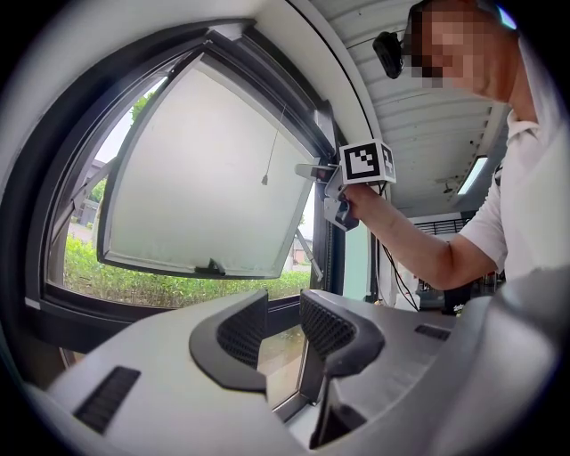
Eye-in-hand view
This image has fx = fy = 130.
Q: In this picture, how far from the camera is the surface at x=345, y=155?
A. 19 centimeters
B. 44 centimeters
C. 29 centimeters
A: A. 19 centimeters
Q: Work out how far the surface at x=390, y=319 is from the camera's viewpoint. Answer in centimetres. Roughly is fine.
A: 5 centimeters
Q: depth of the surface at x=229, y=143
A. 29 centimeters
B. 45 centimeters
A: B. 45 centimeters
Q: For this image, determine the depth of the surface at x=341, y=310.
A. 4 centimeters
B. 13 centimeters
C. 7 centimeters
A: C. 7 centimeters
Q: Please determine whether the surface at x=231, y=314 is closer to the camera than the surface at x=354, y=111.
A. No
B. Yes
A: B. Yes
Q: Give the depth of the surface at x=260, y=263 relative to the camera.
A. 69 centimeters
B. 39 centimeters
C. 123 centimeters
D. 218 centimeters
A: A. 69 centimeters
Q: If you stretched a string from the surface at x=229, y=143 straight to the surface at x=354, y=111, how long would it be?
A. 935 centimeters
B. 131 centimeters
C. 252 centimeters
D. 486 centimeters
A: B. 131 centimeters
